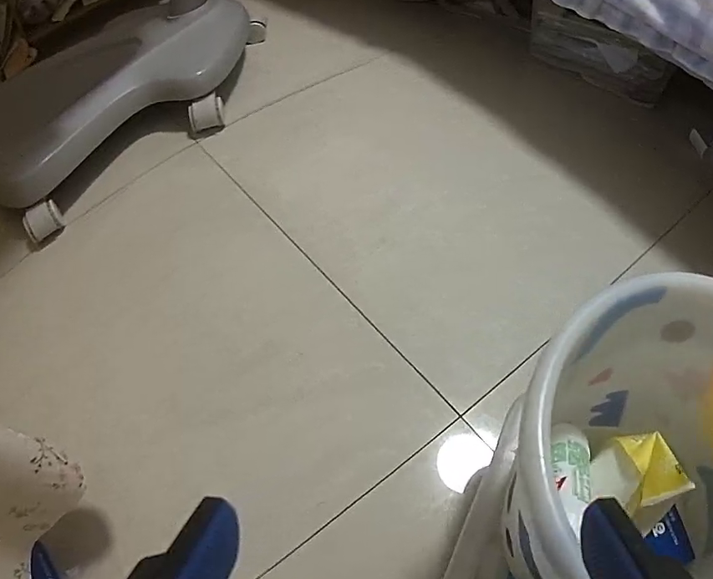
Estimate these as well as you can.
Please report the distance between the lens and point <4, 507>. Answer: ~305 mm
Can you tell how far point <669, 253> is from the camera? Answer: ~616 mm
What's the distance from my viewpoint to point <223, 318>? Answer: ~586 mm
